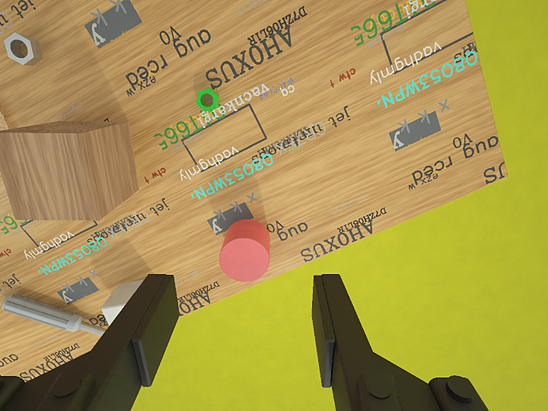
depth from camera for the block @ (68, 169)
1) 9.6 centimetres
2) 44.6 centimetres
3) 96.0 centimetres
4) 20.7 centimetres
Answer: 4) 20.7 centimetres
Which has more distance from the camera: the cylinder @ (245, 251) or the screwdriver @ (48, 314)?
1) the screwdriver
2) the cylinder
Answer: 1) the screwdriver
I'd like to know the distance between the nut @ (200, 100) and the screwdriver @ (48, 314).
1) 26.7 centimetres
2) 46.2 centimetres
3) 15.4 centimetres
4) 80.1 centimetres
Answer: 1) 26.7 centimetres
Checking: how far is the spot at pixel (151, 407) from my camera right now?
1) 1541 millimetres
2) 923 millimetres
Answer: 1) 1541 millimetres
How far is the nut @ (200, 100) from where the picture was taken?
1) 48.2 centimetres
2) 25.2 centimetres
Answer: 2) 25.2 centimetres
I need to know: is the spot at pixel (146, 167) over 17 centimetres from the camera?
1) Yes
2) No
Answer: 1) Yes
